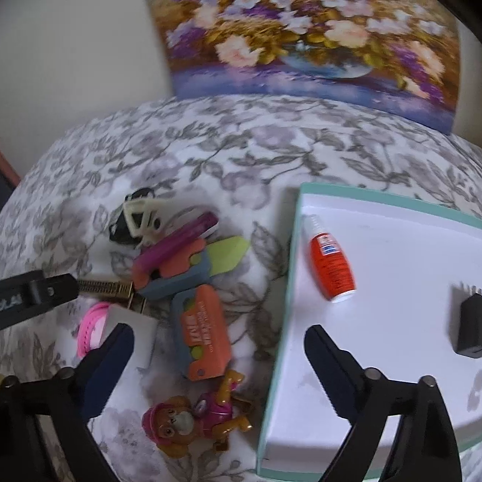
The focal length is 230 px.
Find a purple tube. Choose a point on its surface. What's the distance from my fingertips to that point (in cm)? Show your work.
Where the fingertips would meet: pixel (218, 323), depth: about 12.9 cm
Purple tube: pixel (182, 236), depth: about 18.8 cm
Forward = object depth - fingertip depth = 18.8 - 12.9 = 5.9 cm
Right of the fingertips: about -2.9 cm
Down from the fingertips: about -5.7 cm
Distance = sqrt(forward^2 + right^2 + down^2) = sqrt(5.9^2 + (-2.9)^2 + (-5.7)^2) = 8.7 cm
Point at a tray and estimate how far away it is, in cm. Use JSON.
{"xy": [409, 285], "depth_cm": 14.4}
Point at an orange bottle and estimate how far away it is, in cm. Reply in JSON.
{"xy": [329, 263], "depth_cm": 15.4}
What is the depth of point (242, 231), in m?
0.209
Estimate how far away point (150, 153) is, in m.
0.313
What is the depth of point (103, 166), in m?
0.335
